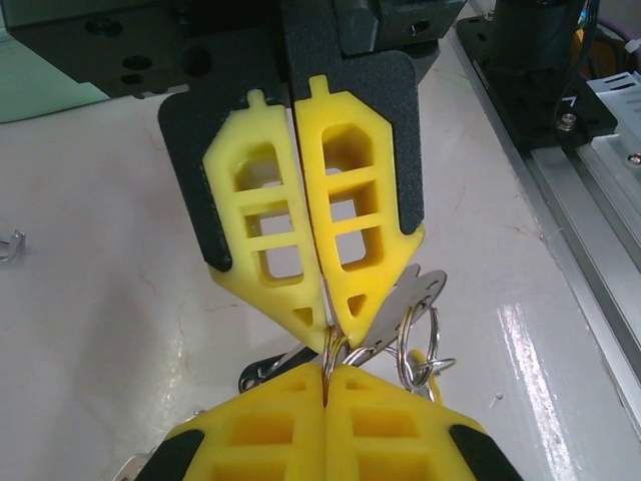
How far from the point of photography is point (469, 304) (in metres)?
0.22

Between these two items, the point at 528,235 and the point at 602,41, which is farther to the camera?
the point at 602,41

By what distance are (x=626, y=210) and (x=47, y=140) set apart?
0.50 metres

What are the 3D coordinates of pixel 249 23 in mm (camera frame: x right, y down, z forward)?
(-15, -44, 80)

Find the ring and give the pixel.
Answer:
(336, 351)

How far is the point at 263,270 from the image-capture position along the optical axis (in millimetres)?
94

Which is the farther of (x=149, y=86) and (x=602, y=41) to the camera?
(x=602, y=41)

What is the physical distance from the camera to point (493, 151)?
29.0 cm

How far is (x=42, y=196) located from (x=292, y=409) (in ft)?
1.20

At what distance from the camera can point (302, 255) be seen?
9.0cm

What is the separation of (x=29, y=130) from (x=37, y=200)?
0.13m

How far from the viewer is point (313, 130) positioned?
0.08m

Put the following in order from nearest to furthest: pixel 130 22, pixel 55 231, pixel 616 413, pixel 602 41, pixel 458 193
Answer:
pixel 130 22 → pixel 616 413 → pixel 458 193 → pixel 55 231 → pixel 602 41

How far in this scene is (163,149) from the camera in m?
0.35

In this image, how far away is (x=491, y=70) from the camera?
0.33 metres

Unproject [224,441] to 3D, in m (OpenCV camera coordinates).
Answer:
(-0.016, 0.032, 0.063)

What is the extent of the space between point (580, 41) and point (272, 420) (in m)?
0.41

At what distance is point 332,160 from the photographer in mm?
96
